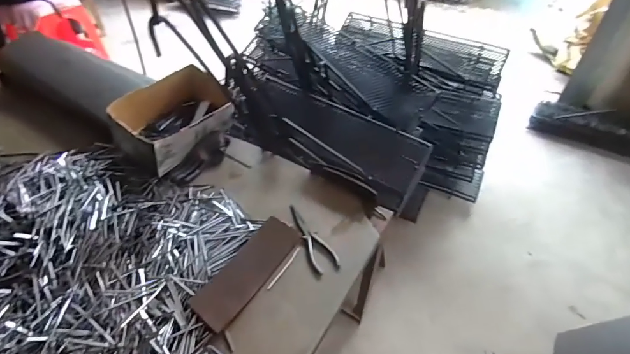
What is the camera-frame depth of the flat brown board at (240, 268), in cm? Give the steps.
Opposite edges: (287, 224), (202, 320)
True size across the line of sight: about 24.7 cm
Size in pixels = sqrt((287 - 202)^2 + (320 - 224)^2) = 128 px
Focal length: about 370 px
Distance = focal length * true size / size in pixels = 370 * 24.7 / 128 = 71.4 cm
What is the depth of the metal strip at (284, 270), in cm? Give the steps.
Opposite edges: (299, 246), (267, 290)
True size across the line of sight: about 10.7 cm
Size in pixels = sqrt((299 - 267)^2 + (290 - 246)^2) = 54 px
Distance = focal length * true size / size in pixels = 370 * 10.7 / 54 = 73.3 cm
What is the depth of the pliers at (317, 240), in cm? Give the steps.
Opposite edges: (292, 205), (319, 274)
True size across the line of sight: about 15.7 cm
Size in pixels = sqrt((319 - 292)^2 + (274 - 205)^2) = 74 px
Distance = focal length * true size / size in pixels = 370 * 15.7 / 74 = 78.5 cm
